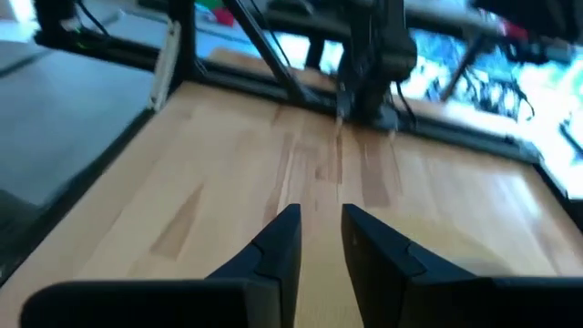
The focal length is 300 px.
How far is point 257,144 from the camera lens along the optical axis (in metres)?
0.48

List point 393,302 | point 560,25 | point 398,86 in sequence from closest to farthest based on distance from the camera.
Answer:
point 393,302 < point 560,25 < point 398,86

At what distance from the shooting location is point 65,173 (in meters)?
0.36

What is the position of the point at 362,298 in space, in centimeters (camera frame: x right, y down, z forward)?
(1.9, 3.8, 8.5)

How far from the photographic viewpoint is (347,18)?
2.801 feet

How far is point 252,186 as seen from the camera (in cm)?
41.2

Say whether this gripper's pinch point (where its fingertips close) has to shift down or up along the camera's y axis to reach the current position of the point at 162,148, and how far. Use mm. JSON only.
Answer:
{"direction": "up", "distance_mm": 42}

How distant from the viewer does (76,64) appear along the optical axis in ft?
1.78

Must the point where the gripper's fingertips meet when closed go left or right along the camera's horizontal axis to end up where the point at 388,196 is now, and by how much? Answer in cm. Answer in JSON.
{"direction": "right", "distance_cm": 12.9}

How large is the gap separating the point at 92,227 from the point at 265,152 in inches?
9.62

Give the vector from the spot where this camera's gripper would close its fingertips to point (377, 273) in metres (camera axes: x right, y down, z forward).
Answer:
(0.009, 0.008, -0.038)

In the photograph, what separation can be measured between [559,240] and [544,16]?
0.39 metres

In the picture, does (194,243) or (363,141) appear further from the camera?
(363,141)

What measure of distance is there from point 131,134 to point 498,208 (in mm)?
594

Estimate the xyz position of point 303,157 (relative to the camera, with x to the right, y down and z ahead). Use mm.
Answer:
(11, -12, 479)

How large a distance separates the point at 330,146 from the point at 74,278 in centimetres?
38.4

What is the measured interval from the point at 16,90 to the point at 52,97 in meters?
0.05

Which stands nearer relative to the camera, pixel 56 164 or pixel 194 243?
pixel 194 243

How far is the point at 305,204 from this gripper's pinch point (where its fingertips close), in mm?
300

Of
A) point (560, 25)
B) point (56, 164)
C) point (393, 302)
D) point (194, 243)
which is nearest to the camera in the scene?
point (393, 302)

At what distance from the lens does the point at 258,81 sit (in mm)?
599

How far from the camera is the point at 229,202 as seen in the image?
0.38 meters

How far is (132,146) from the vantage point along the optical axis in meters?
0.42

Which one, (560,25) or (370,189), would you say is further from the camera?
(370,189)

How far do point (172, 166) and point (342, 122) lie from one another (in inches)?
12.61

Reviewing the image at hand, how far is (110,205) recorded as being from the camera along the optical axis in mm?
346

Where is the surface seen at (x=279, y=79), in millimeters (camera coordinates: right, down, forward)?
(-33, -159, 552)
